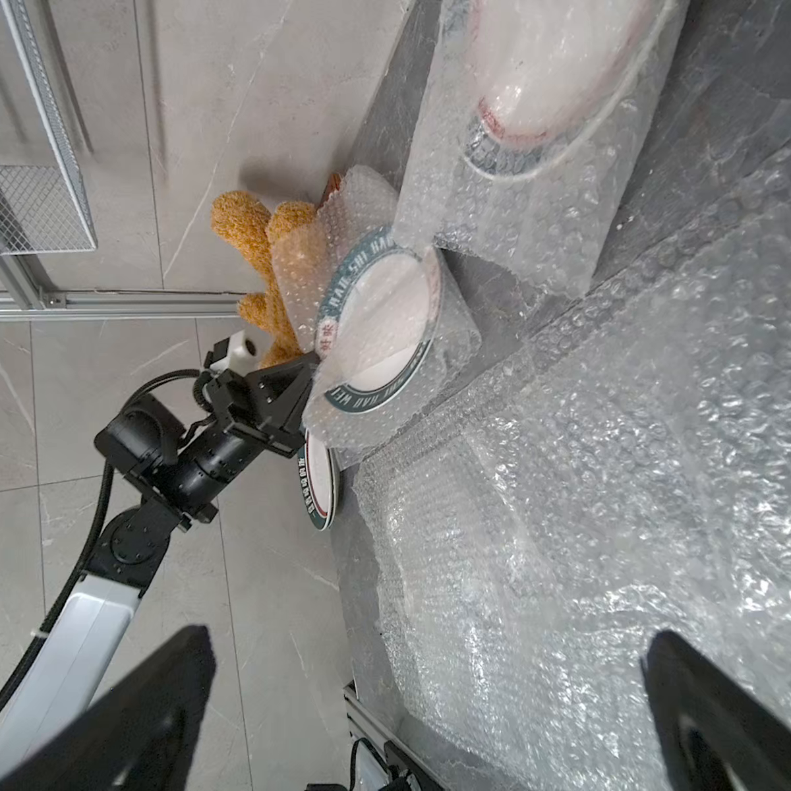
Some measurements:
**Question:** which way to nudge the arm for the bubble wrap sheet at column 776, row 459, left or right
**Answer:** right

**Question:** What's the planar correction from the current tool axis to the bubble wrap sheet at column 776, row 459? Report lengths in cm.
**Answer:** right 14.5 centimetres, down 2.1 centimetres

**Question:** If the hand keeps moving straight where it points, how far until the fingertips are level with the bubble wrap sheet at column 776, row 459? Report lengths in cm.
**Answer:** 9.9 centimetres

